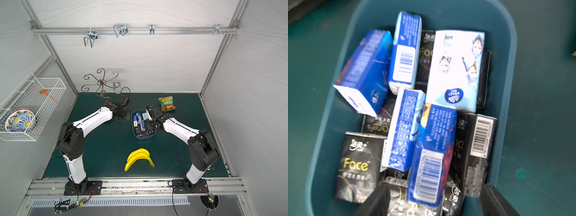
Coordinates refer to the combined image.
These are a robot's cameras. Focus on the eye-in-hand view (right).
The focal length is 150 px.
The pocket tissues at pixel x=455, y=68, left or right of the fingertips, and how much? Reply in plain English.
Centering the tool tip on the pocket tissues at pixel x=455, y=68 calls for a sideways translation of 1.0 inches right.
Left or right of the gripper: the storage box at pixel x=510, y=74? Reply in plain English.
For alignment with the storage box at pixel x=510, y=74, the direction of travel is right.
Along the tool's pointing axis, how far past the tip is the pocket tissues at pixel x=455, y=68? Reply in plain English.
The remaining forward travel before the fingers are even with the pocket tissues at pixel x=455, y=68 is 3.5 inches.
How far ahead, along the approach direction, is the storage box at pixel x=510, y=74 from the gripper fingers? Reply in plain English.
The storage box at pixel x=510, y=74 lies ahead of the gripper tips, along the gripper axis, by 2.7 inches.
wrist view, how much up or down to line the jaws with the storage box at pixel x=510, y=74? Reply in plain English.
Looking through the wrist camera, the vertical separation between the gripper's forward line and the storage box at pixel x=510, y=74 is 2.3 inches up.
